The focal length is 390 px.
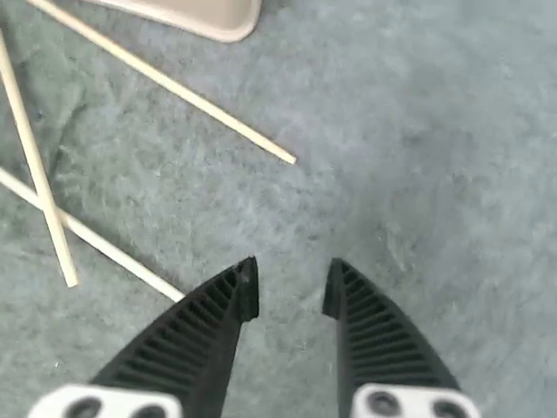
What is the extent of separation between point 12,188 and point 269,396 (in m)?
0.18

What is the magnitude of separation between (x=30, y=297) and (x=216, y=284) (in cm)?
14.5

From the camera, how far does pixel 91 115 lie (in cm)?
21.9

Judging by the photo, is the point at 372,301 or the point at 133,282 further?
the point at 133,282

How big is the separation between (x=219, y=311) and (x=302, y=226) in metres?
0.13

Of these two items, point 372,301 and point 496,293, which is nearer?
point 372,301

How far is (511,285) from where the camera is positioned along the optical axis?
0.25 m

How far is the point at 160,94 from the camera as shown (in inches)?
8.89

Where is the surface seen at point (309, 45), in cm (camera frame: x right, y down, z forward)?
(2.1, -9.8, 24.2)

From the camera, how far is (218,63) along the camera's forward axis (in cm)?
23.2

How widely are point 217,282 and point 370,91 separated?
17.6 cm

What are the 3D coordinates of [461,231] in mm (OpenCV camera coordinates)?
(118, 16, 250)

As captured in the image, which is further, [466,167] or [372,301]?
[466,167]

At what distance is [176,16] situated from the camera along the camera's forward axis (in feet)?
0.74

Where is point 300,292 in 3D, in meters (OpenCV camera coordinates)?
(0.015, 0.051, 0.231)

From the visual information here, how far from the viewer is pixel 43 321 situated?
209mm

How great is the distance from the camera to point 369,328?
9.9cm

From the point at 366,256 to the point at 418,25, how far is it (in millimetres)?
151

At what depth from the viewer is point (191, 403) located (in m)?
0.08

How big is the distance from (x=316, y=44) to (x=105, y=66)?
0.405ft

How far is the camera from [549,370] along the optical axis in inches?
10.11
